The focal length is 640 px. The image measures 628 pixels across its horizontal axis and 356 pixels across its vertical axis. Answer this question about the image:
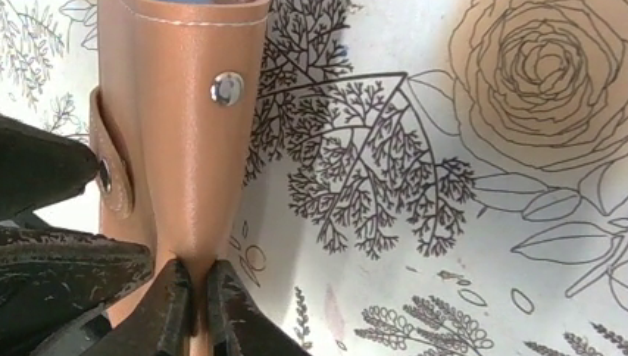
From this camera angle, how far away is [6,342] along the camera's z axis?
13.0 centimetres

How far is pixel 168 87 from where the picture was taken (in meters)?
0.122

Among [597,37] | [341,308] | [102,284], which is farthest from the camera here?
[341,308]

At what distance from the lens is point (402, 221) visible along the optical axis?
14.8 cm

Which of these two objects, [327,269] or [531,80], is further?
[327,269]

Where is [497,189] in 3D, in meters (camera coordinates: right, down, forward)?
(0.035, 0.002, 0.134)

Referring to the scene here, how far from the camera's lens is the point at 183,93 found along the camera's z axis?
12.1 cm

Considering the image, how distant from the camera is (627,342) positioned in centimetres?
12.5

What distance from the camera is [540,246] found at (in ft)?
0.430

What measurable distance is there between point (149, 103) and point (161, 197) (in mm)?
21

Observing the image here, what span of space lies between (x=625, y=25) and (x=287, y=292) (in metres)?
0.099

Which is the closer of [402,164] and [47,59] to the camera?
[402,164]

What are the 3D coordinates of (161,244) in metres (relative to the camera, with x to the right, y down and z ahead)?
(-0.035, 0.015, 0.140)

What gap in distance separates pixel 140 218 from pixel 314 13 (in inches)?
2.51

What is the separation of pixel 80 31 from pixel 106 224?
75 millimetres

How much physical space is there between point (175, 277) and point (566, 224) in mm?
75

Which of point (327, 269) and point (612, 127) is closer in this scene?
point (612, 127)

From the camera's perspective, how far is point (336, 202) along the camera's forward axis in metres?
0.158

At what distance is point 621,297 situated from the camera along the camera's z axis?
0.124 meters

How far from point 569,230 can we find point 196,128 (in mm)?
73

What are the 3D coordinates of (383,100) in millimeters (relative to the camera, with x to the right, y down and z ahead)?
(14, -17, 145)

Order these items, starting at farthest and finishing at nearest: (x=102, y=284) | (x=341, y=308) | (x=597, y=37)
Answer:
(x=341, y=308) → (x=102, y=284) → (x=597, y=37)

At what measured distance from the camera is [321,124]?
0.513ft
